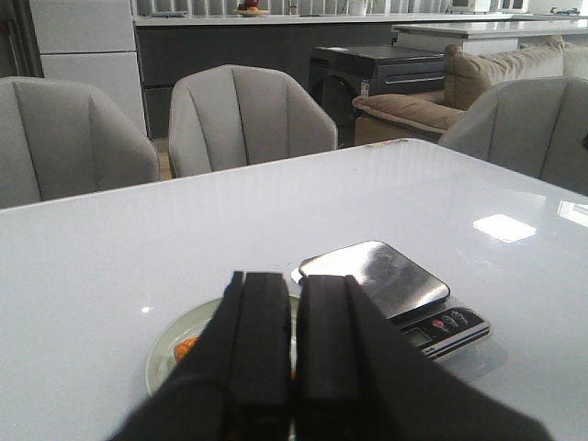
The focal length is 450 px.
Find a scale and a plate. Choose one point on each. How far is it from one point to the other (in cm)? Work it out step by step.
Scale: pixel (437, 325), depth ≈ 48.3 cm
Plate: pixel (190, 325), depth ≈ 48.5 cm
Difference in the image plane ≈ 26.4 cm
Depth difference = 48.5 − 48.3 = 0.2 cm
Straight-line distance = √(difference in the image plane² + depth difference²) = √(26.4² + 0.2²) = 26.4 cm
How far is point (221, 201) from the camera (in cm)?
81.9
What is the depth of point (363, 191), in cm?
87.0
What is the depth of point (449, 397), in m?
0.067
